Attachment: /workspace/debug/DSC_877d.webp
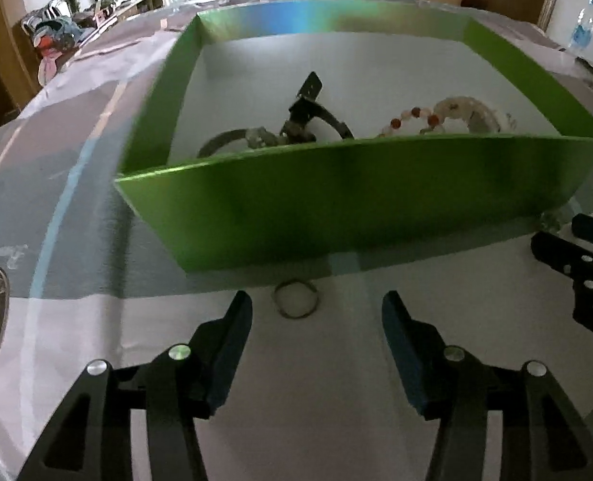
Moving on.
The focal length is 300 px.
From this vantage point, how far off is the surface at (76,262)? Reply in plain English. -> By my estimate, the surface at (76,262) is 152mm from the camera.
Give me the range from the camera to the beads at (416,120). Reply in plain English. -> The distance between the lens and the beads at (416,120) is 182mm.
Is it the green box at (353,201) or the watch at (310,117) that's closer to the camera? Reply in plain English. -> In this photo, of the green box at (353,201) and the watch at (310,117), the one closer to the camera is the green box.
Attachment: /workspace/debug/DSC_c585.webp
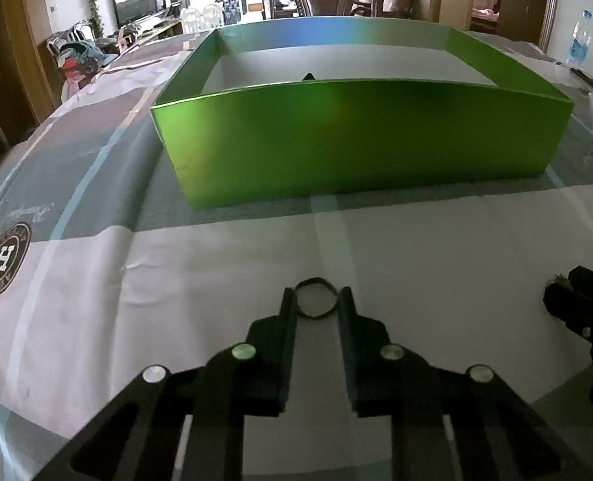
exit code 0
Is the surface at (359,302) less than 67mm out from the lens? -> No.
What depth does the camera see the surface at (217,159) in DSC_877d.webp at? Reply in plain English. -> The distance from the camera to the surface at (217,159) in DSC_877d.webp comes out to 87mm.
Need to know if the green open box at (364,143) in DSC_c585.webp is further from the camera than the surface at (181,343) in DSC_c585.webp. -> Yes.
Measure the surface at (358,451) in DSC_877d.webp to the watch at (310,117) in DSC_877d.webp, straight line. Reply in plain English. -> Going straight from the surface at (358,451) in DSC_877d.webp to the watch at (310,117) in DSC_877d.webp covers 197mm.
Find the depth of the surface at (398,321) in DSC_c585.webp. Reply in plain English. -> From the lens, the surface at (398,321) in DSC_c585.webp is about 126mm away.
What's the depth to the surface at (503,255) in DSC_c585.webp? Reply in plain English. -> From the lens, the surface at (503,255) in DSC_c585.webp is about 141mm away.
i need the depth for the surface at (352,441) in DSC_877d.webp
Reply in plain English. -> In camera coordinates, the surface at (352,441) in DSC_877d.webp has a depth of 105mm.
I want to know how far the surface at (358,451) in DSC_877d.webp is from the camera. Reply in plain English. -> The surface at (358,451) in DSC_877d.webp sits 102mm from the camera.
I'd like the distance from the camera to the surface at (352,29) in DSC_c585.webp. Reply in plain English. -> The distance between the lens and the surface at (352,29) in DSC_c585.webp is 259mm.
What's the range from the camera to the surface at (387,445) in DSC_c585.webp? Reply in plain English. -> Seen from the camera, the surface at (387,445) in DSC_c585.webp lies at a depth of 92mm.
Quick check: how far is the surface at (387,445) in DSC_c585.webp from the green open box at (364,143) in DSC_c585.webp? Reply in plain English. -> A string stretched from the surface at (387,445) in DSC_c585.webp to the green open box at (364,143) in DSC_c585.webp would measure 146mm.
